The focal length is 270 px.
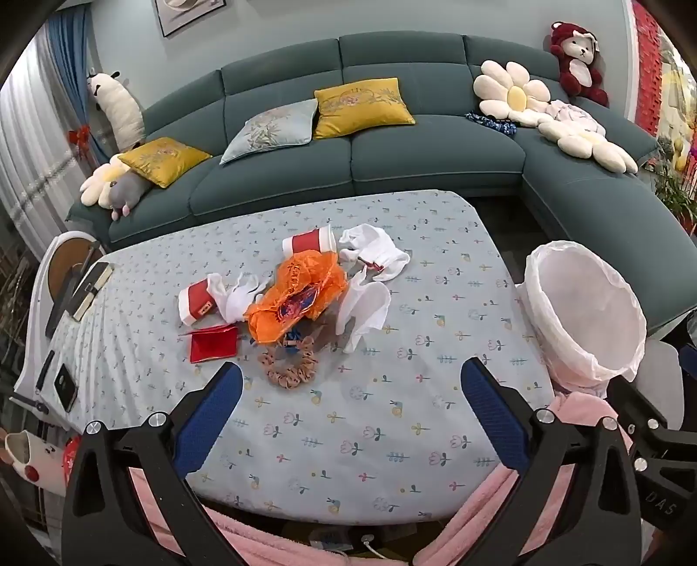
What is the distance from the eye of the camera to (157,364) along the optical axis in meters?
0.356

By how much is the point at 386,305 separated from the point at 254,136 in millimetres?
1033

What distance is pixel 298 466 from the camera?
244mm

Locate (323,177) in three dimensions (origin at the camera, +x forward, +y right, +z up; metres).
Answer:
(0.907, -0.092, 0.377)

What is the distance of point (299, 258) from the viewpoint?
36.6cm

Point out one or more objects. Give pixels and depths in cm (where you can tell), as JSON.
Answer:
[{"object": "scrunchie", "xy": [290, 372], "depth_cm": 31.1}, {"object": "orange wrapper", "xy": [296, 291], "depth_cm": 34.8}, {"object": "lined bin", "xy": [584, 309]}, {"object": "sofa", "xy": [370, 156], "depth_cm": 87.8}]

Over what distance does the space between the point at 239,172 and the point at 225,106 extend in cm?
69.4

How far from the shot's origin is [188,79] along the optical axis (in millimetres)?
1119

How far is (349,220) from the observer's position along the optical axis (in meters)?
0.525

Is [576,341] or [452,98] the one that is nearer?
[576,341]

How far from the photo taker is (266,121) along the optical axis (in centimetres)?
98.3

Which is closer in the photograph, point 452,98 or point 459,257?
point 459,257

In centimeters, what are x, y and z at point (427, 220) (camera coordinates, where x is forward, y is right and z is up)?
(48.7, 14.8, 11.8)

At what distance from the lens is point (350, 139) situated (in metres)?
0.989

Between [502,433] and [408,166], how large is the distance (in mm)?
928

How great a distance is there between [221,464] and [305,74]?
1619 mm

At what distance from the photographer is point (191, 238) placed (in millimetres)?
592

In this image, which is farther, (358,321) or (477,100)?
(477,100)
